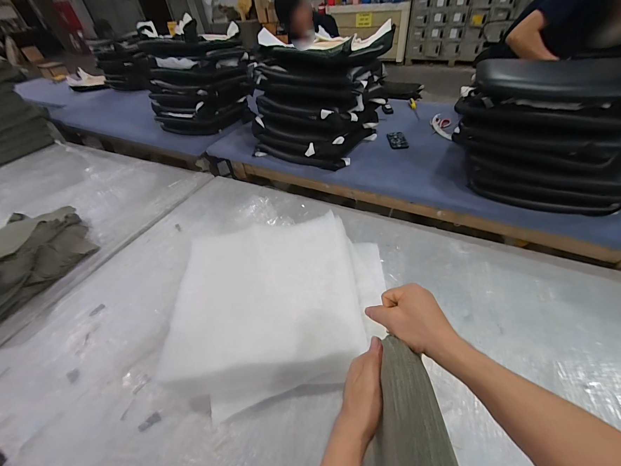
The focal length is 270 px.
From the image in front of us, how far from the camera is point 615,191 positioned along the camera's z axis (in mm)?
831

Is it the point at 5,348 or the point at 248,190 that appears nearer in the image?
the point at 5,348

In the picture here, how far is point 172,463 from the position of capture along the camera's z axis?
633 millimetres

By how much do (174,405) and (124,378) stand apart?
20.2cm

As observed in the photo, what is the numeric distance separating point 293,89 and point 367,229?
2.248 feet

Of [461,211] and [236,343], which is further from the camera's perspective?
[461,211]

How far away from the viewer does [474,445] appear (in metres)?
0.59

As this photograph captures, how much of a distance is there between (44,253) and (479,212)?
1.65m

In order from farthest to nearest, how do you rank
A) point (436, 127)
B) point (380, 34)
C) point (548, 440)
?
point (436, 127)
point (380, 34)
point (548, 440)

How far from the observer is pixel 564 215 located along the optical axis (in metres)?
0.92

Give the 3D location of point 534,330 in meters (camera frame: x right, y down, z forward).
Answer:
(0.638, 0.278, 0.781)

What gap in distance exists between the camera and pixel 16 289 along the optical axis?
0.95 meters

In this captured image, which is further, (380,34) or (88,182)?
(88,182)

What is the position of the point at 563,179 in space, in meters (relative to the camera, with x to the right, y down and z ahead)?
(0.796, -0.168, 0.861)

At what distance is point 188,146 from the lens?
63.65 inches

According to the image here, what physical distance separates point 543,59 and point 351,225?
3.624 ft

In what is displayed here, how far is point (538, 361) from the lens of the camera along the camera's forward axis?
721 millimetres

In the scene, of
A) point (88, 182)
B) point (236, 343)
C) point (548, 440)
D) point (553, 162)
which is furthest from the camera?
point (88, 182)

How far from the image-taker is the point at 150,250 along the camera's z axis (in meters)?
1.13

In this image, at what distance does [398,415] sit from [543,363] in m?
0.67

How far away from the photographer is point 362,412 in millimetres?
356

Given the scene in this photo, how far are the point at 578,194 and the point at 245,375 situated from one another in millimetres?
1123

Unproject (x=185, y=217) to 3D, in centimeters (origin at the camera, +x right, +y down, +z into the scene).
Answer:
(-58.8, -7.5, 128.7)
